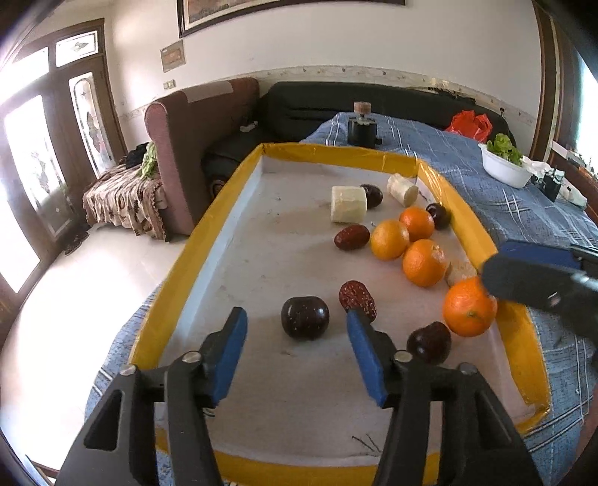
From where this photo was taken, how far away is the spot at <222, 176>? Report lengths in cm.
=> I'd estimate 124.5 centimeters.
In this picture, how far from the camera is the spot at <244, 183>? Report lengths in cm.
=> I'd say 23.2 centimeters.
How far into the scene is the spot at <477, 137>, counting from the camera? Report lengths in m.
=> Roughly 0.748 meters.
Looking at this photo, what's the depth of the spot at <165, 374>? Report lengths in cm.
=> Looks like 6.4 centimeters.
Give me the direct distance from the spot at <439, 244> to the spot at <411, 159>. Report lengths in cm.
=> I'd say 13.9 centimeters.
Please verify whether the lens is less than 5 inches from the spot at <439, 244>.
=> no
